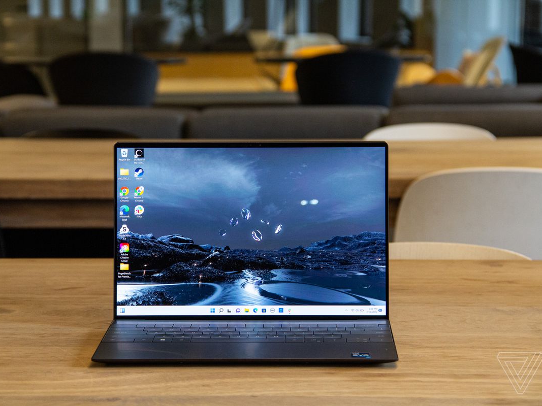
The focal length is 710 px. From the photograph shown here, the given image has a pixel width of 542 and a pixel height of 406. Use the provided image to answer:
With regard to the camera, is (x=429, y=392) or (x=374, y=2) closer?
(x=429, y=392)

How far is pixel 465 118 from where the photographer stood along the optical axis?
3037mm

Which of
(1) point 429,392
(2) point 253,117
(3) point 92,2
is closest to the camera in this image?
(1) point 429,392

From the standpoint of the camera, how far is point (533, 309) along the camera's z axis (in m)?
0.87

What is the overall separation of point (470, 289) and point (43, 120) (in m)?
2.46

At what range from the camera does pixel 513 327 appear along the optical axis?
0.81 meters

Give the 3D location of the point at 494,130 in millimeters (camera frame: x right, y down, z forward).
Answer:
(952, -310, 3023)

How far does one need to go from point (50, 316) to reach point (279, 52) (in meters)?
7.52

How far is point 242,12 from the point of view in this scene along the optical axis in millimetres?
8035

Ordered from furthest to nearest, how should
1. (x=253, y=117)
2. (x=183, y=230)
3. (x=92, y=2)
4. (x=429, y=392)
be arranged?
(x=92, y=2) → (x=253, y=117) → (x=183, y=230) → (x=429, y=392)

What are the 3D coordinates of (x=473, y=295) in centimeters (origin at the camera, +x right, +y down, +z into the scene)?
(26, 12, 92)

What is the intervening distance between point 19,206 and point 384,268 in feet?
4.13

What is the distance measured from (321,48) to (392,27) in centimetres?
95

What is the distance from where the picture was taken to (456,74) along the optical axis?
22.4ft

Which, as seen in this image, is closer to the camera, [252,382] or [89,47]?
[252,382]

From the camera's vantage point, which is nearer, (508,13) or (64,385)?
(64,385)

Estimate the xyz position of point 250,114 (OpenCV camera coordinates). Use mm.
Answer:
(-89, -380, 3024)

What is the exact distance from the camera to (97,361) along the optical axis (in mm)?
718

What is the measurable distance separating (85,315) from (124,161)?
0.20 meters

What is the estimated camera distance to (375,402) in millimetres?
646

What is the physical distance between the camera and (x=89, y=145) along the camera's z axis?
2225mm

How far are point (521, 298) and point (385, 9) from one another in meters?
7.62

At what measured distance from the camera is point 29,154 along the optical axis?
2062 millimetres
